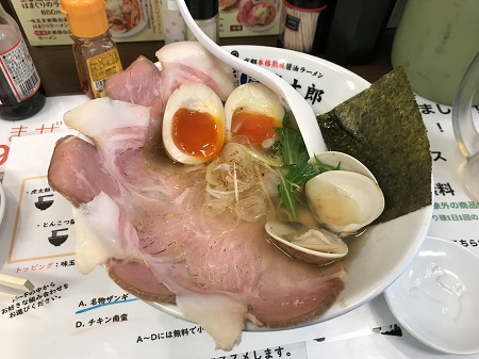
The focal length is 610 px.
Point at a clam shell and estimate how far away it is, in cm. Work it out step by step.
Location: (301, 251)
Opposite edges: (265, 228), (345, 255)
Apparent span = √((345 - 265)² + (255 - 228)²) = 84 px
Physical span ≈ 4.9 cm
Distance from the camera = focal length · physical span / apparent span = 610 · 4.9 / 84 = 35.6 cm
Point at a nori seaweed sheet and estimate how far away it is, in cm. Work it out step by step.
Location: (385, 141)
Opposite edges: (363, 91), (416, 209)
Apparent span = √((416 - 363)² + (209 - 91)²) = 129 px
Physical span ≈ 8.1 cm
Distance from the camera = focal length · physical span / apparent span = 610 · 8.1 / 129 = 38.3 cm
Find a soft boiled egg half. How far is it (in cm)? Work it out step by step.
Location: (194, 124)
Opposite edges: (193, 164), (195, 83)
Apparent span = √((195 - 193)² + (164 - 83)²) = 81 px
Physical span ≈ 5.5 cm
Distance from the camera = focal length · physical span / apparent span = 610 · 5.5 / 81 = 41.4 cm
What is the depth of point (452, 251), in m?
0.39
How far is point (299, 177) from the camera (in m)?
0.40
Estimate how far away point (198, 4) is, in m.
0.43
